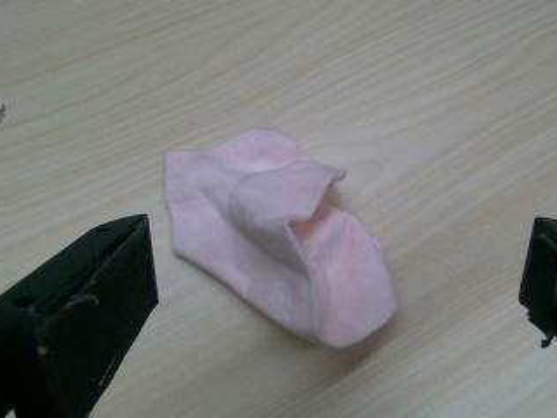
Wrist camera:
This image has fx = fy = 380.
**In three-dimensional space, how far apart are point [253, 112] and the crumpled sock at pixel [282, 234]? No need to be exact.**
About 4 inches

**Point [134, 63] is it farther from camera than the crumpled sock at pixel [282, 234]? Answer yes or no.**
Yes

**camera to point [477, 49] distance pls
No need to be exact.**
About 10 inches

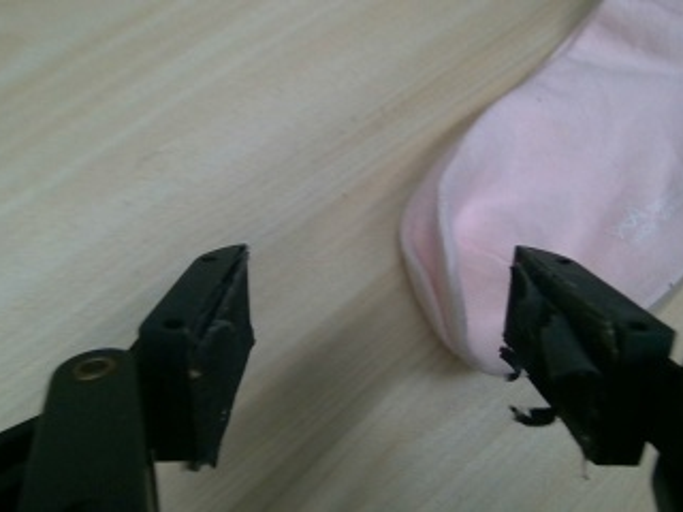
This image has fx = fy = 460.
**In three-dimensional space, how far apart are point [570, 84] and point [406, 423]? No need to be exact.**
About 5 inches

**The sock at pixel [611, 161] is it farther from camera than point [406, 423]? Answer yes or no.**
Yes

**camera to point [626, 231] distance pls
No need to be exact.**
About 6 inches

